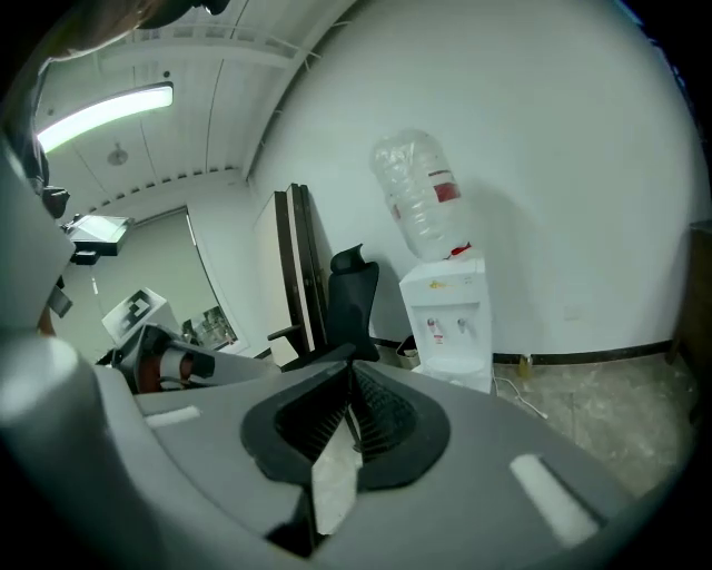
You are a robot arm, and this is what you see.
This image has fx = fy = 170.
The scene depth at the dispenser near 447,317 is 53 centimetres.
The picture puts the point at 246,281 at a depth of 212 centimetres.
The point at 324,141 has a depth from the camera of 107 centimetres.
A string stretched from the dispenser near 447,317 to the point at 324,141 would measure 144 centimetres.
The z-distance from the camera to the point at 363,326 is 91 centimetres.
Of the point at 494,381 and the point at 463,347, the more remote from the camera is the point at 494,381.
